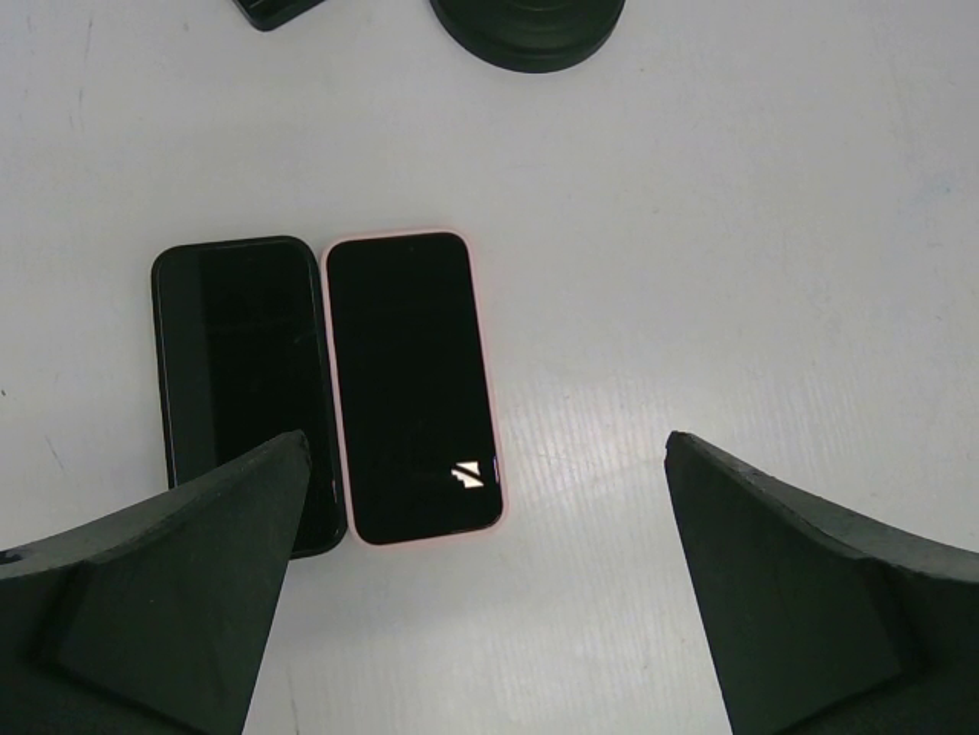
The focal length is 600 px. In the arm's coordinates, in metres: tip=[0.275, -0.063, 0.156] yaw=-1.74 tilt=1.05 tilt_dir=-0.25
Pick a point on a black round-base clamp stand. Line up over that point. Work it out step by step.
Black round-base clamp stand: pixel (536, 37)
Going straight down, the gripper lands at: (449, 458)
Gap right in the picture ≈ 0.044 m
Gap up in the picture ≈ 0.219 m
Picture right, in the arm's axes = (cos(yaw), sin(yaw)) = (cos(-1.74), sin(-1.74)) = (-0.168, -0.986)
Picture up, in the arm's axes = (-sin(yaw), cos(yaw)) = (0.986, -0.168)
Move = gap right × picture right + gap up × picture up = 0.044 × (-0.168, -0.986) + 0.219 × (0.986, -0.168) = (0.209, -0.080) m
New position = tip + move = (0.275, -0.063) + (0.209, -0.080) = (0.484, -0.143) m
Length of the move = √(0.209² + (-0.080)²) = 0.224 m
Lined up to begin with (within 0.02 m)? 0.224 ≥ 0.02, so no
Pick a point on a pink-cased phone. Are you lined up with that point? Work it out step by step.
Pink-cased phone: pixel (439, 230)
Going straight down, the gripper lands at: (449, 458)
Gap right in the picture ≈ -0.005 m
Gap up in the picture ≈ 0.114 m
Picture right, in the arm's axes = (cos(yaw), sin(yaw)) = (cos(-1.74), sin(-1.74)) = (-0.168, -0.986)
Picture up, in the arm's axes = (-sin(yaw), cos(yaw)) = (0.986, -0.168)
Move = gap right × picture right + gap up × picture up = -0.005 × (-0.168, -0.986) + 0.114 × (0.986, -0.168) = (0.113, -0.014) m
New position = tip + move = (0.275, -0.063) + (0.113, -0.014) = (0.388, -0.077) m
Length of the move = √(0.113² + (-0.014)²) = 0.114 m
Lined up (within 0.02 m)? 0.114 ≥ 0.02, so no
